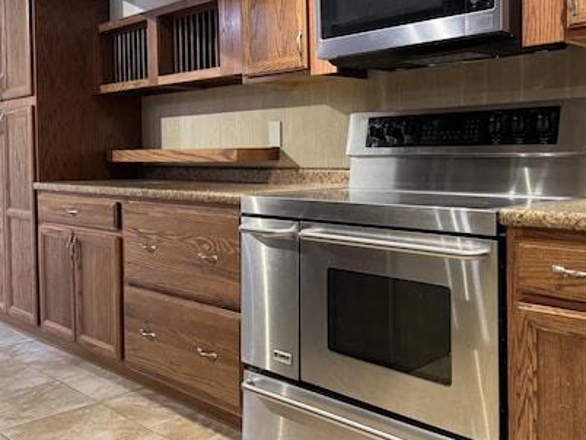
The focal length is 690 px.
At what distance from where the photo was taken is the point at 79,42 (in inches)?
155

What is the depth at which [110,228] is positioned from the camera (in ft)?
10.2

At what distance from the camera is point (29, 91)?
3.82m

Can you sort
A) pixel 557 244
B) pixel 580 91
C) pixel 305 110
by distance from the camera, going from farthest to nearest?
pixel 305 110 → pixel 580 91 → pixel 557 244

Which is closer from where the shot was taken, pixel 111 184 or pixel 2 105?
pixel 111 184

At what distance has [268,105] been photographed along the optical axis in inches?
124

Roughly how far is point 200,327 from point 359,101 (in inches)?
41.8

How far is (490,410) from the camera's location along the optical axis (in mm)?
1681

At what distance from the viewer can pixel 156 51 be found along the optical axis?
11.3 feet

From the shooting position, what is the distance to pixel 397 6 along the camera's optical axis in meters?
2.10

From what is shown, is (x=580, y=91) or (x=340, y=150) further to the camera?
(x=340, y=150)

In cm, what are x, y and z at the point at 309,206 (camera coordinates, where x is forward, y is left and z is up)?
(210, -5, 4)

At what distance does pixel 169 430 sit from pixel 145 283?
0.61 metres

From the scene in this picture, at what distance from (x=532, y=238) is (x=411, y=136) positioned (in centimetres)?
93

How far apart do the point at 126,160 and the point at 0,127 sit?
2.97 feet

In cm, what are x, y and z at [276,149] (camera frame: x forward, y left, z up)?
(311, 7, 32)

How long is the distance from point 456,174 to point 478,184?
0.09 metres

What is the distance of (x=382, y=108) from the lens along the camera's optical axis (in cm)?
262

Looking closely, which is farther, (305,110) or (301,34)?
(305,110)

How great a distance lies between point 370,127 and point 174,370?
48.0 inches

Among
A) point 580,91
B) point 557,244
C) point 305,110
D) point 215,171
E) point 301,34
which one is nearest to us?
point 557,244

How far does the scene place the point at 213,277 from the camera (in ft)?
8.33

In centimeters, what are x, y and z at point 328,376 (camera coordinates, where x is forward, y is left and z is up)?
(209, -11, -47)
